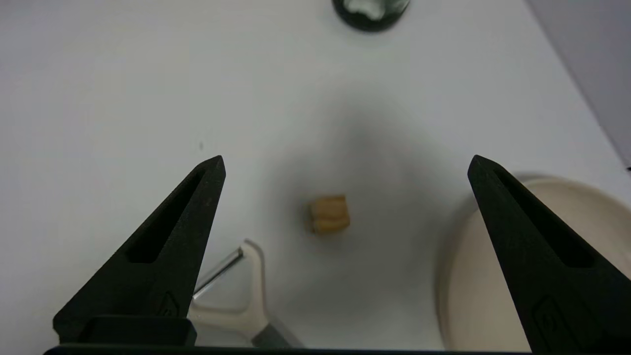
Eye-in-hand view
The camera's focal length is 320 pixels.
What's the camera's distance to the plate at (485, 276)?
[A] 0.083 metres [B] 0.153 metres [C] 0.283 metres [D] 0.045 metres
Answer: C
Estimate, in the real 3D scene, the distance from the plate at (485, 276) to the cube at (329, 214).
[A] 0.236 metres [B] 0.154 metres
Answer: B
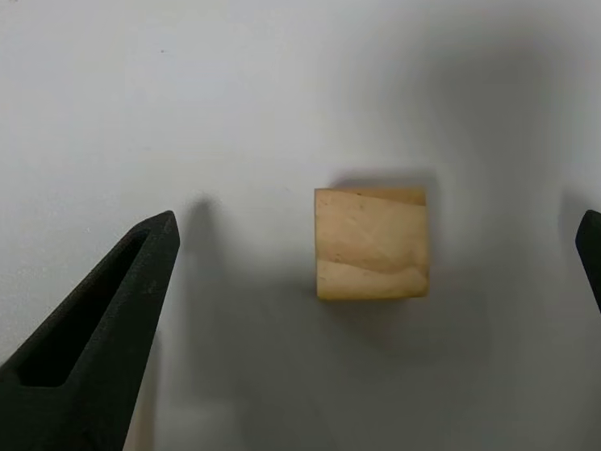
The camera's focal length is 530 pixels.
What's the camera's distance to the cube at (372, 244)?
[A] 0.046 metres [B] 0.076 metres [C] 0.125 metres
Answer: C
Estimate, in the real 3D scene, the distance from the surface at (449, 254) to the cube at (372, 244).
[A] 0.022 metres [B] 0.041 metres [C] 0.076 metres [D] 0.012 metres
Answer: B
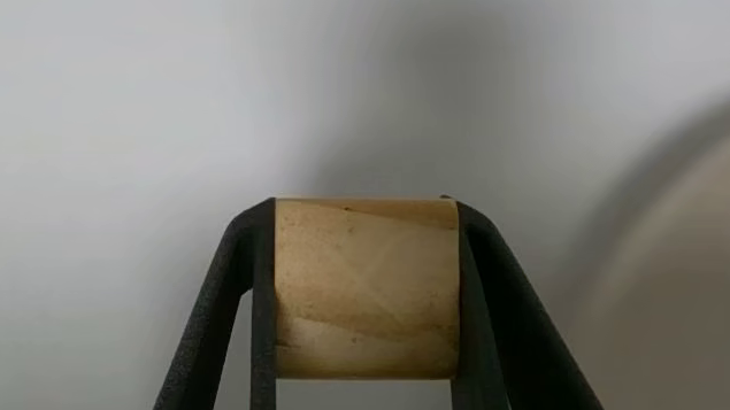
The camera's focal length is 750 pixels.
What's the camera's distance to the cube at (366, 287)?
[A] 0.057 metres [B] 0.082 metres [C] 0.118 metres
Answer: C
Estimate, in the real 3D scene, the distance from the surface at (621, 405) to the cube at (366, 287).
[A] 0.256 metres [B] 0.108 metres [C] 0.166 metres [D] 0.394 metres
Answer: B
